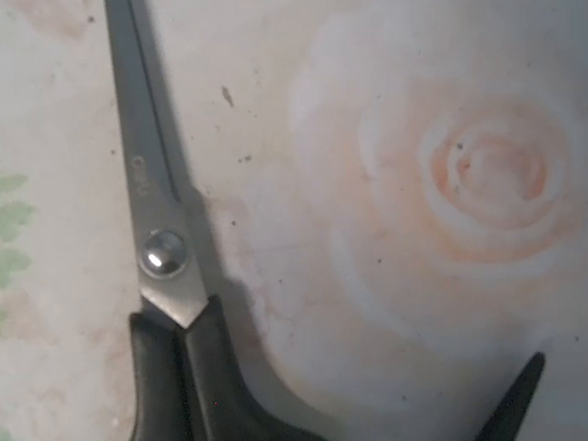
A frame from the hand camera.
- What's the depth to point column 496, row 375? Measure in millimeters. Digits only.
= 119
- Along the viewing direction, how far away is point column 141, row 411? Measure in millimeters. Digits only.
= 102
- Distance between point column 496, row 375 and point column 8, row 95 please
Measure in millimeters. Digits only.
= 120
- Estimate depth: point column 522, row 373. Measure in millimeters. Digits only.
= 118
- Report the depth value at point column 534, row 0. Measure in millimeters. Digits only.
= 120
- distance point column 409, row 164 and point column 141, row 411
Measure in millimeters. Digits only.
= 75
